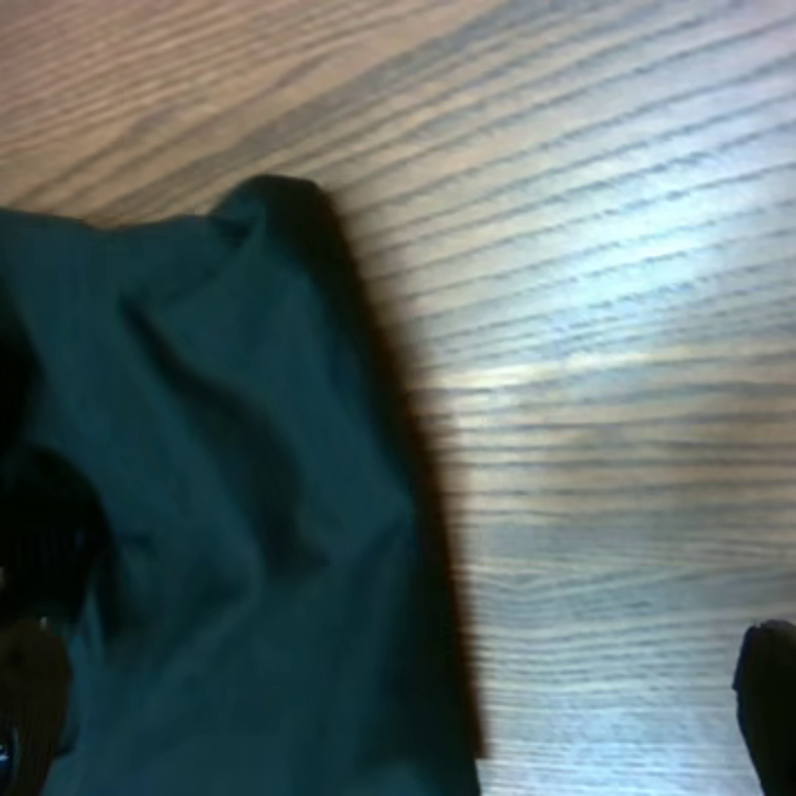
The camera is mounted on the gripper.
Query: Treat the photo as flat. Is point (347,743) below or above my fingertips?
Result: Below.
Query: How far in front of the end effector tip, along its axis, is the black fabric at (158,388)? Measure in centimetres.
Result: 18.8 centimetres forward.
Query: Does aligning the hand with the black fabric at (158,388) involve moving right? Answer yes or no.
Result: No
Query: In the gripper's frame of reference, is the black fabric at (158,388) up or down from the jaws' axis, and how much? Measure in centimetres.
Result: 4.5 centimetres down.
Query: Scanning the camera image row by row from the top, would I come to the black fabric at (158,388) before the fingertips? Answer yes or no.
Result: Yes.
